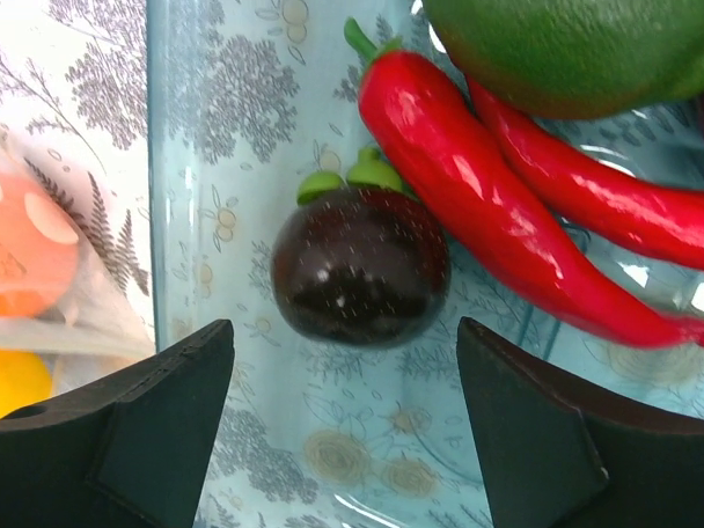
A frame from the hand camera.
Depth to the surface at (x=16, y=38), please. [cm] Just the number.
22.0
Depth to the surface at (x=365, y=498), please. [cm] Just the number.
25.8
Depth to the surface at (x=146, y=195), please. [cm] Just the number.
22.9
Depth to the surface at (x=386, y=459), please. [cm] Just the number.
24.3
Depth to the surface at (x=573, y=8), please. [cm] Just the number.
10.5
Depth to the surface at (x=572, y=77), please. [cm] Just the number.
11.4
